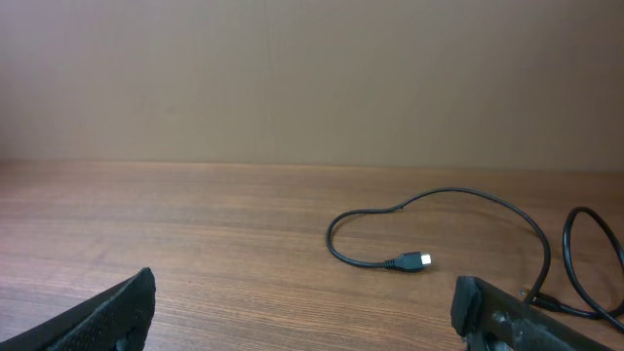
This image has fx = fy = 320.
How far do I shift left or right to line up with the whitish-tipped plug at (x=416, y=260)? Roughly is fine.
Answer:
118 mm right
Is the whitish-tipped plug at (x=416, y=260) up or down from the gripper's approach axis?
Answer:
down
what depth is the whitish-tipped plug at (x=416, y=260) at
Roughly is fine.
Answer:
349 mm
